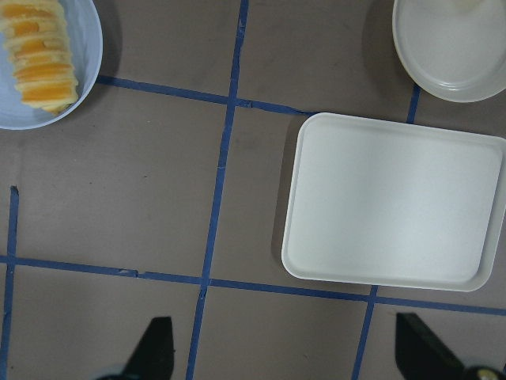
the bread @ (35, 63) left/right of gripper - left
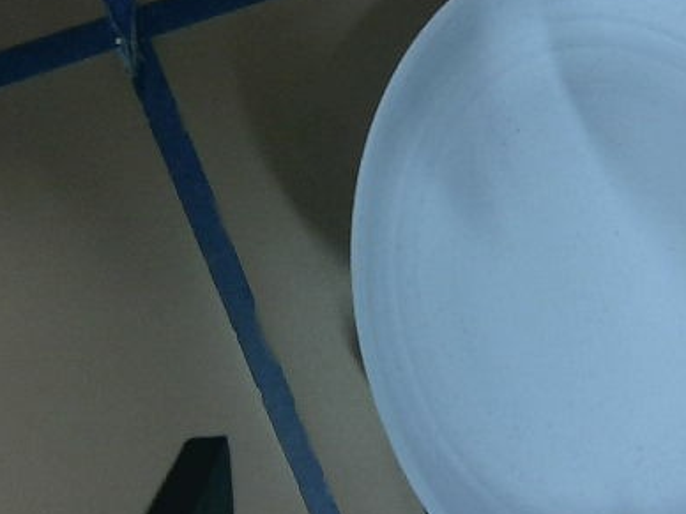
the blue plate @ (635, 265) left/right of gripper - right
